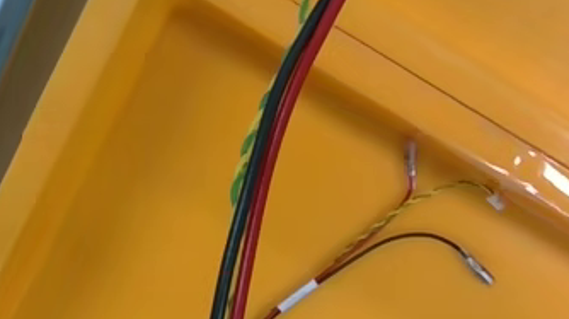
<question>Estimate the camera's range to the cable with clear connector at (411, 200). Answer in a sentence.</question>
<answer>Measured from the camera, the cable with clear connector at (411, 200) is 12.5 inches away.</answer>
